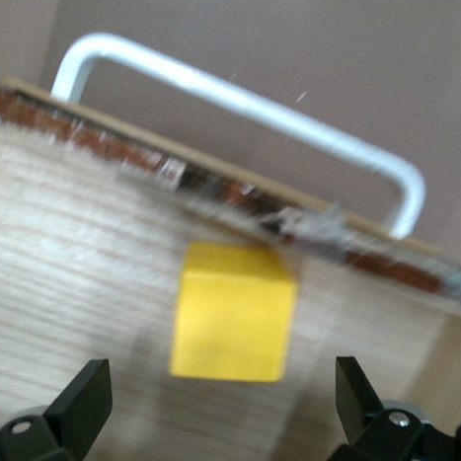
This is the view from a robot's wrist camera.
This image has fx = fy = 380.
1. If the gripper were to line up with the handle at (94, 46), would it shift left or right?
The answer is left.
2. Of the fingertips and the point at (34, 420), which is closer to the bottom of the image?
The point at (34, 420) is nearer the bottom of the image than the fingertips.
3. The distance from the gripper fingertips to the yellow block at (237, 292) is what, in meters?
Around 0.041 m, I'd say.
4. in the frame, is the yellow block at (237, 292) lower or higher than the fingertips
The yellow block at (237, 292) is higher in the frame.
